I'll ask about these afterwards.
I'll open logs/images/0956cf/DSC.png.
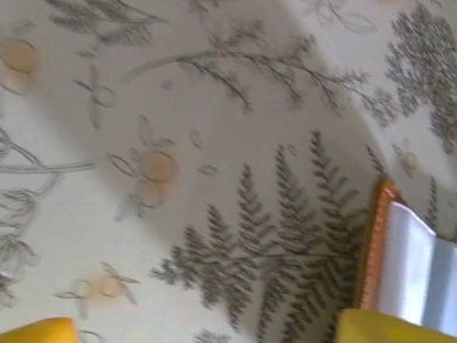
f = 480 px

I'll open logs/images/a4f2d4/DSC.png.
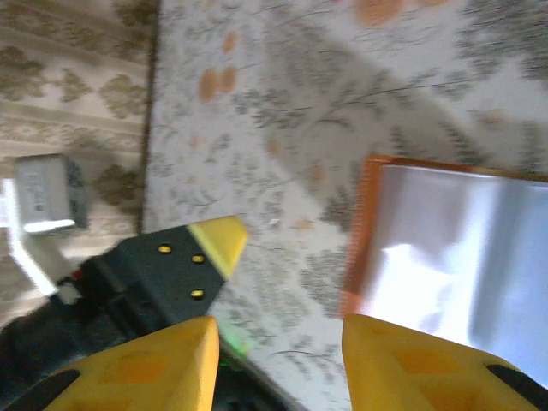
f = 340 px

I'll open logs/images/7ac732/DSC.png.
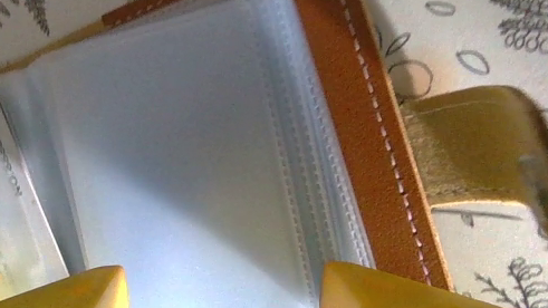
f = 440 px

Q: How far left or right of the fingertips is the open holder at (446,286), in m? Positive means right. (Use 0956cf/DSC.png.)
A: 0.109
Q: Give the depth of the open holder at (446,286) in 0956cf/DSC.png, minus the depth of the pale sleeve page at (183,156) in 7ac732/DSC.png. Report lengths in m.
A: 0.109
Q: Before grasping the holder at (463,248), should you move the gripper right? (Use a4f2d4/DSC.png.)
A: Yep
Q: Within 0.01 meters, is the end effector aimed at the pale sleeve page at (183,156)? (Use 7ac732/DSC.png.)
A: Nope
